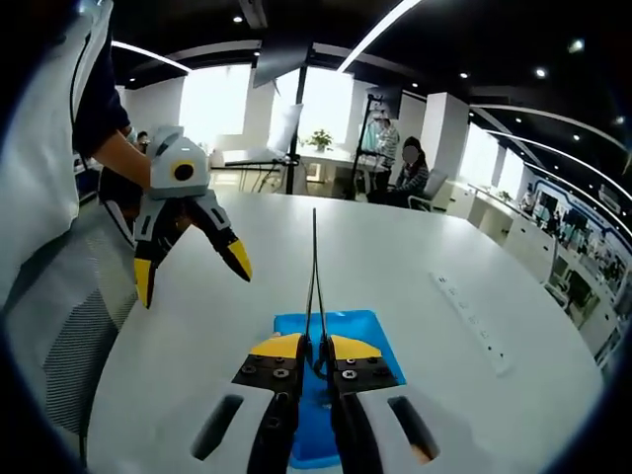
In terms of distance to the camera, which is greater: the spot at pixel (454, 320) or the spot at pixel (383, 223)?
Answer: the spot at pixel (383, 223)
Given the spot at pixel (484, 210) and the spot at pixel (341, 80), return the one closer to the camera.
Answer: the spot at pixel (484, 210)
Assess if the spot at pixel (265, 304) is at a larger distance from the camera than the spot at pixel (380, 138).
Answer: no
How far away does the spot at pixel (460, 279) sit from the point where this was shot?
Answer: 41.2 cm
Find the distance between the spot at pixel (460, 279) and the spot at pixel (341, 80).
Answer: 425.1 cm
